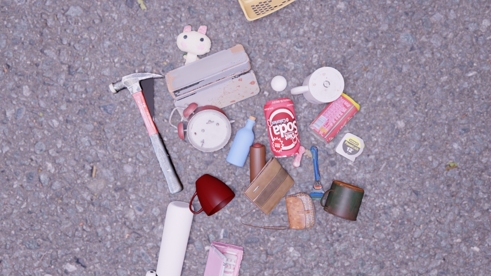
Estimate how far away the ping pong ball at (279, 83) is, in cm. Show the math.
Endpoints: (270, 83), (287, 83)
True span ≈ 4.2 cm
Span in the image = 287 - 270 = 17 px
Focal length ≈ 350 px
Distance = focal length * true span / span in the image = 350 * 4.2 / 17 = 86.5 cm
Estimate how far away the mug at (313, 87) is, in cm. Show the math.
Endpoints: (290, 89), (343, 89)
True span ≈ 13.1 cm
Span in the image = 343 - 290 = 53 px
Distance = focal length * true span / span in the image = 350 * 13.1 / 53 = 86.5 cm
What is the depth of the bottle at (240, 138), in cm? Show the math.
Endpoints: (253, 116), (233, 165)
True span ≈ 13.5 cm
Span in the image = sqrt((253 - 233)^2 + (165 - 116)^2) = 53 px
Distance = focal length * true span / span in the image = 350 * 13.5 / 53 = 89.2 cm
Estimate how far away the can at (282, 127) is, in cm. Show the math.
Endpoints: (276, 99), (287, 157)
True span ≈ 14.9 cm
Span in the image = sqrt((287 - 276)^2 + (157 - 99)^2) = 59 px
Distance = focal length * true span / span in the image = 350 * 14.9 / 59 = 88.4 cm
